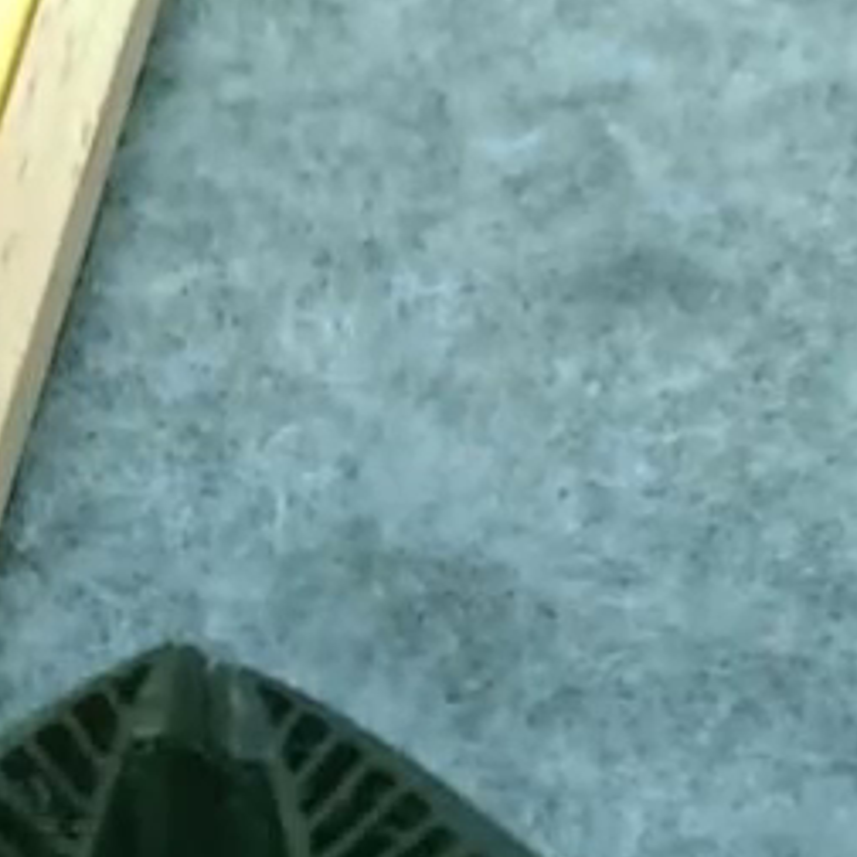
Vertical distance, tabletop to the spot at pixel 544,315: 0.0 inches.
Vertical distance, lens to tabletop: 5.5 inches.
